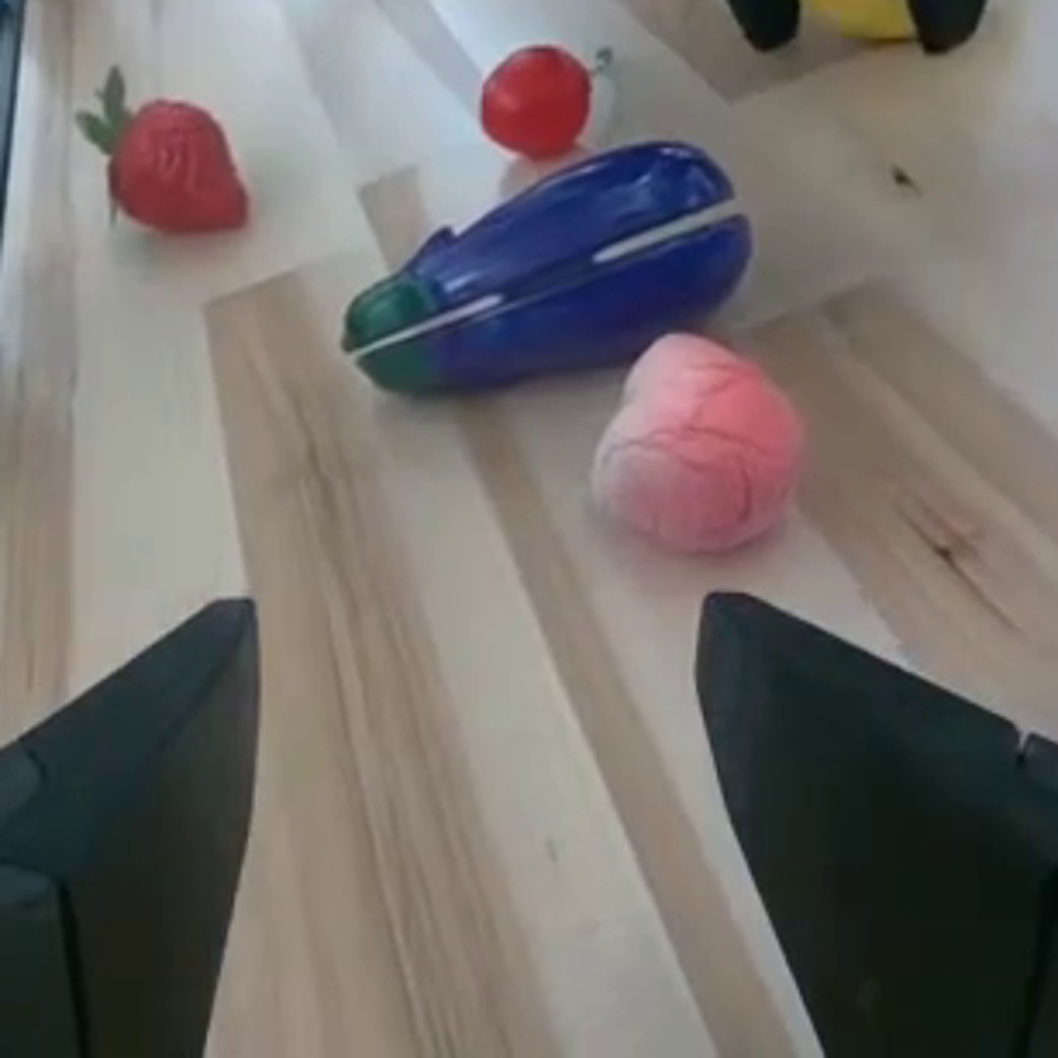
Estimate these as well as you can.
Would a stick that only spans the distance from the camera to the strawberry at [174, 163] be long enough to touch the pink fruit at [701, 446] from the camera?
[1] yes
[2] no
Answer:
[1] yes
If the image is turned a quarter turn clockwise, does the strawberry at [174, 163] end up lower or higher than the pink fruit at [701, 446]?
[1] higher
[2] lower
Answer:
[1] higher
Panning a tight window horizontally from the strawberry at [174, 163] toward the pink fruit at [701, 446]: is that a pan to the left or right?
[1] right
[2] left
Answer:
[1] right
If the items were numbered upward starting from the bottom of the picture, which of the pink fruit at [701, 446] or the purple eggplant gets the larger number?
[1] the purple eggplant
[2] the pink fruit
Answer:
[1] the purple eggplant
